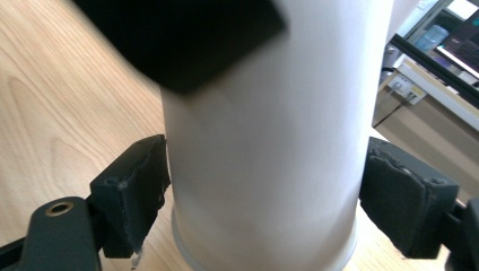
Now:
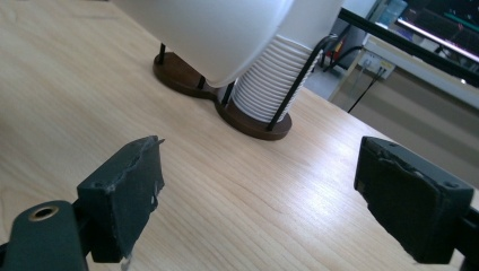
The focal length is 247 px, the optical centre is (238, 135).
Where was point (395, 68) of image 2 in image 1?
[426, 96]
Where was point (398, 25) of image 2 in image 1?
[436, 52]
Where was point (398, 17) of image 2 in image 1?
[437, 45]
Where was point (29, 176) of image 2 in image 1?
[77, 132]
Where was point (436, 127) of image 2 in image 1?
[458, 163]
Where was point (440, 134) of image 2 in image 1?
[460, 172]
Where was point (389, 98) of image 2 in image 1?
[413, 125]
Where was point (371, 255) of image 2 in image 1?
out of view
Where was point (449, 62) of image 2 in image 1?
out of view
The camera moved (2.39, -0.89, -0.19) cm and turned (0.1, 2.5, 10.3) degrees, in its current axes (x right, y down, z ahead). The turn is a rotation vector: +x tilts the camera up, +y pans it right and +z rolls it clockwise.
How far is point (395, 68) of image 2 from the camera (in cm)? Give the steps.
Same point in image 1: (426, 96)
Lens distortion: small
With the camera's turn undone = (426, 96) rotated by (-0.1, -2.5, -10.3) degrees = (400, 67)
Shift in x = 400 − 395 = 5 px, too small to triangulate
Depth ≈ 128.8 cm
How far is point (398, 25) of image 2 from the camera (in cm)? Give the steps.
Same point in image 1: (436, 52)
Lens distortion: small
With the camera's turn undone = (436, 52) rotated by (-0.1, -2.5, -10.3) degrees = (402, 23)
Shift in x = 402 − 398 = 4 px, too small to triangulate
Depth ≈ 149.1 cm
